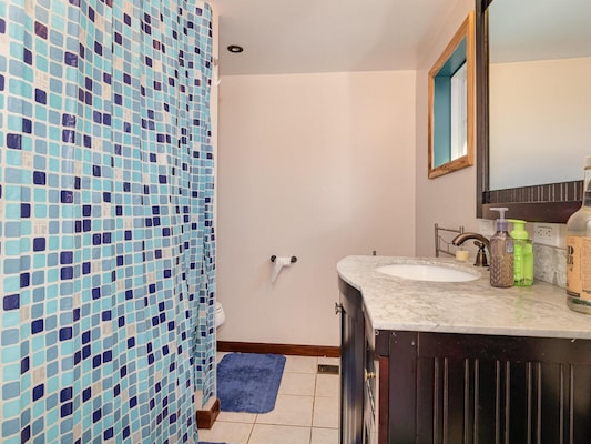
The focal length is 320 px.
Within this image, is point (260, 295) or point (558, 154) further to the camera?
point (260, 295)

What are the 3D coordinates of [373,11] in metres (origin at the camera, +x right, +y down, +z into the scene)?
(0.44, -1.20, 1.80)

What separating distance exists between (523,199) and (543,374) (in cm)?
64

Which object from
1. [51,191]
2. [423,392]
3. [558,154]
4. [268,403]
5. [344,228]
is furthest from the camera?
[344,228]

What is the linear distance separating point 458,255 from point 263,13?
1.69m

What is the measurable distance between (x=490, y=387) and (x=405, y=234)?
1.99 m

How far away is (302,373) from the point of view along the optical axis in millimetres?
2350

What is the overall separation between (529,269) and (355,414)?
0.72 metres

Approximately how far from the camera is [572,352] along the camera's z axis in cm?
62

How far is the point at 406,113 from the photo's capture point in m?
2.54

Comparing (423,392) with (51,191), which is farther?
(51,191)

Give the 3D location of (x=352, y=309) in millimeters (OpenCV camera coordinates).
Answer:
(185, 285, 1044)

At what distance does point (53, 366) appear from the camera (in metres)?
0.78

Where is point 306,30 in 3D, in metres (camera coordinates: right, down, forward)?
(0.07, -1.21, 1.99)

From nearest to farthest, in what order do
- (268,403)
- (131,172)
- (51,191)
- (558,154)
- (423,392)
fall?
(423,392), (51,191), (558,154), (131,172), (268,403)

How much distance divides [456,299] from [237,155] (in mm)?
2196

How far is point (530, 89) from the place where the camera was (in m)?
1.05

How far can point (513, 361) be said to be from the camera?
2.09 feet

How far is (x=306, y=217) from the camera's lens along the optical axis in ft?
8.61

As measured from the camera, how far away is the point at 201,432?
1.72 meters

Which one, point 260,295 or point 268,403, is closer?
point 268,403

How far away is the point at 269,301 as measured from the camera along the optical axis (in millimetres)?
2661

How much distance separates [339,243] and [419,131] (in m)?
1.06
